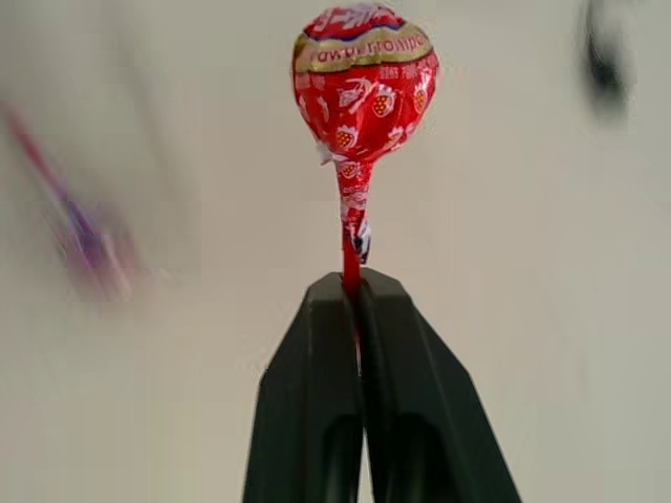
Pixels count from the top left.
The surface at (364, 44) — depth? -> 0.089 m
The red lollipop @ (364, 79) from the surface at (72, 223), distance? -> 0.131 m
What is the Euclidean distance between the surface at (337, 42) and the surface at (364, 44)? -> 0.006 m
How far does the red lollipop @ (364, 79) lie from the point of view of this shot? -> 0.090 m
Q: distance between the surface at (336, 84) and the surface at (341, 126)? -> 0.009 m
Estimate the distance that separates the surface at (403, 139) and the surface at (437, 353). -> 0.051 m
